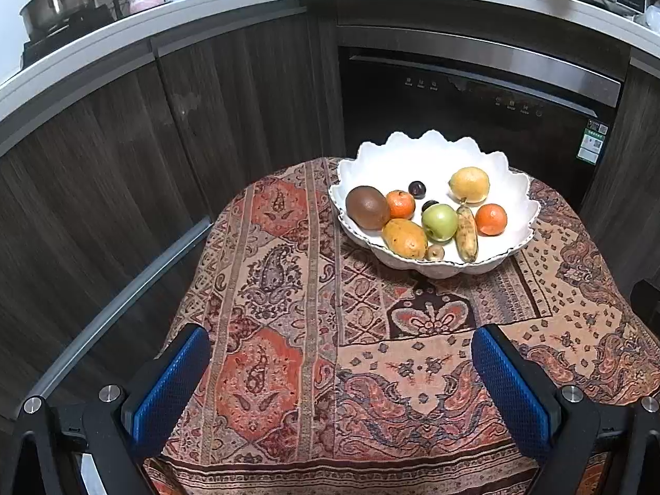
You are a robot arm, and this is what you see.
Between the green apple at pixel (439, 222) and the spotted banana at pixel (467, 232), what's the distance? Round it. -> That's roughly 0.04 m.
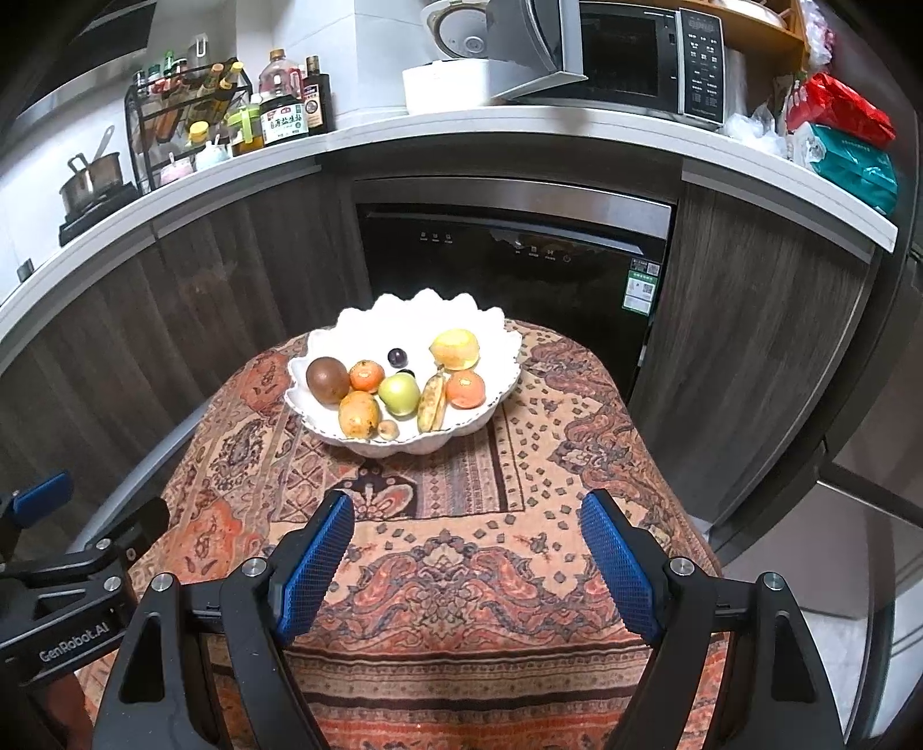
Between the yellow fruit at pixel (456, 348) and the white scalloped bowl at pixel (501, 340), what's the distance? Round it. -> That's roughly 0.06 m.
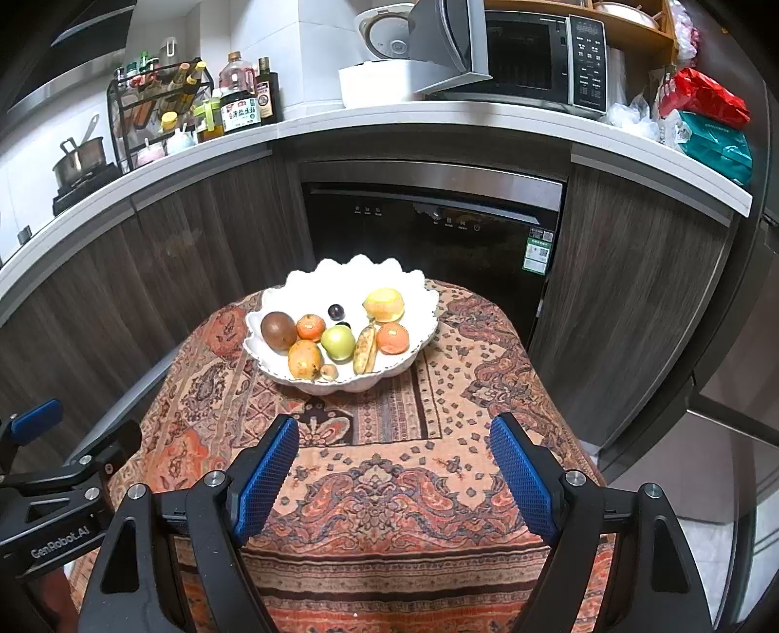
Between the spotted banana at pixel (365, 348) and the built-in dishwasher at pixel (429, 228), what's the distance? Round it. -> That's roughly 0.30 m.
